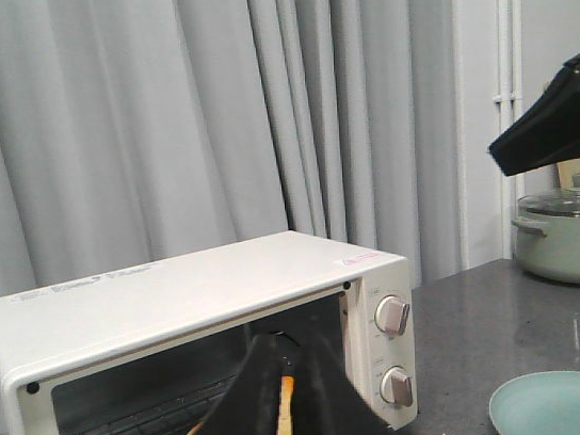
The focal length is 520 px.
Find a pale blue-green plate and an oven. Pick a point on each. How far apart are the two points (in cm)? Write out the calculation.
Pale blue-green plate: at (563, 420), depth ≈ 54.8 cm
Oven: at (113, 360), depth ≈ 36.1 cm
Gap across the image ≈ 41.8 cm
Depth gap = 54.8 − 36.1 = 18.7 cm
Straight-line distance = √(gap across the image² + depth gap²) = √(41.8² + 18.7²) = 45.8 cm
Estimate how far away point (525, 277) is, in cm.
98.3
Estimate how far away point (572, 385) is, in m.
0.593
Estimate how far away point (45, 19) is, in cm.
59.0
